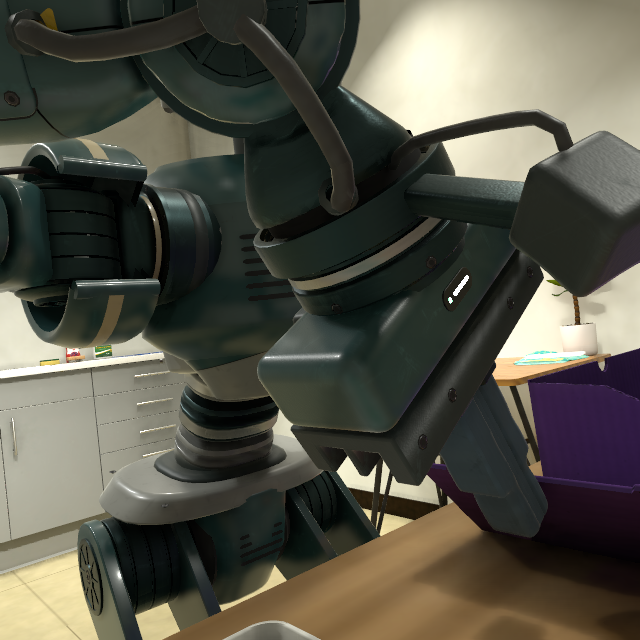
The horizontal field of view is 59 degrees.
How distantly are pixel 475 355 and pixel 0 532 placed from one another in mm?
2921

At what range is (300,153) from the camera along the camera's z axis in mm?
158

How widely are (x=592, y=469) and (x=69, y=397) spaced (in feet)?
9.166

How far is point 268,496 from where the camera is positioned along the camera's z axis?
0.702 m

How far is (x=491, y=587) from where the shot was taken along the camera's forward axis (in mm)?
272

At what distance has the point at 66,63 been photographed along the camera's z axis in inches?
5.97

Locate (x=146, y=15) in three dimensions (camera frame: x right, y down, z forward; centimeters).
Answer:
(-4.3, -7.6, 14.2)

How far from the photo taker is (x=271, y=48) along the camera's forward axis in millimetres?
131

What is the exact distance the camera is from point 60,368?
8.933 ft

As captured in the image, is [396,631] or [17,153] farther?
[17,153]

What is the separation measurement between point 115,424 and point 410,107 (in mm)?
2104

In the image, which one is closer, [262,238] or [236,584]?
[262,238]

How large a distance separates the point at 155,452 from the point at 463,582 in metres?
2.925

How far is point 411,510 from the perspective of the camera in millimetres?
2686

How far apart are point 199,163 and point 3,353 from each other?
3033 millimetres

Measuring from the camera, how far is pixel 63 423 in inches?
108.17

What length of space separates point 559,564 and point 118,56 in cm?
29.5

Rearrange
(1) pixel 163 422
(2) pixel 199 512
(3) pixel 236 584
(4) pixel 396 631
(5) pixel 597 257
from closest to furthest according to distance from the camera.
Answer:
(5) pixel 597 257
(4) pixel 396 631
(2) pixel 199 512
(3) pixel 236 584
(1) pixel 163 422

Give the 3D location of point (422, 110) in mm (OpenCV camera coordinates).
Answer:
(448, -915, 2489)

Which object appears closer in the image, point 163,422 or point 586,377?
point 586,377

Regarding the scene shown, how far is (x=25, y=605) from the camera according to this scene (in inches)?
87.11

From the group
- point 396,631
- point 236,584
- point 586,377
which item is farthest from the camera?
point 236,584

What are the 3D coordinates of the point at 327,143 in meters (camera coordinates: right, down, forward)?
(0.002, -0.044, 0.143)
